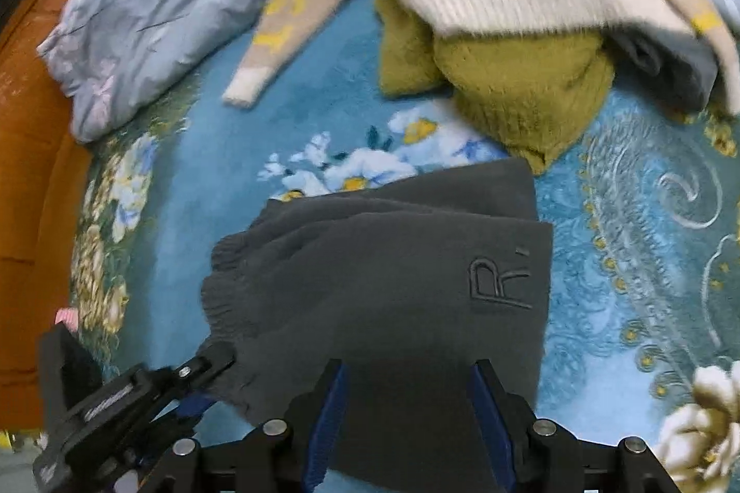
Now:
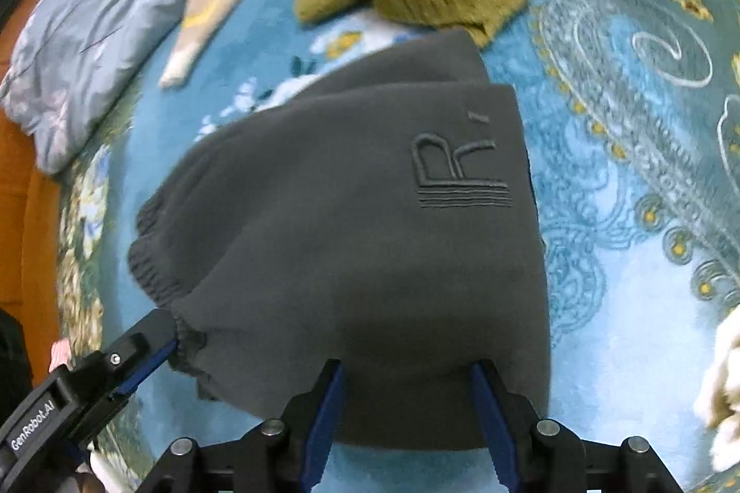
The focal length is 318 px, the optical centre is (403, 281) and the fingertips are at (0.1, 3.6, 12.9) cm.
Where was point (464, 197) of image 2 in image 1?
[500, 310]
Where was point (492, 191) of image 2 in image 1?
[520, 309]
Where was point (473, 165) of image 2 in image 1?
[511, 288]
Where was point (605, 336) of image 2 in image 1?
[578, 415]
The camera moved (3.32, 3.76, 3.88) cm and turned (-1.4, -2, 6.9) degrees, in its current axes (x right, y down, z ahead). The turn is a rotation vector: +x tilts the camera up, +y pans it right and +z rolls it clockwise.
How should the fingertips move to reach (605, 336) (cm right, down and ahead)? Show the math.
Same point in image 1: (578, 415)
Lens distortion: too large to triangulate
Depth by eye ≈ 15.9 cm
Right of the camera ≈ 12.0 cm
Down from the camera ≈ 3.2 cm
Offset = (right, down, depth) − fingertips = (12.0, 3.2, 15.9) − (0.1, 3.6, 12.9) = (11.9, -0.4, 3.0) cm
Between the fingers? no
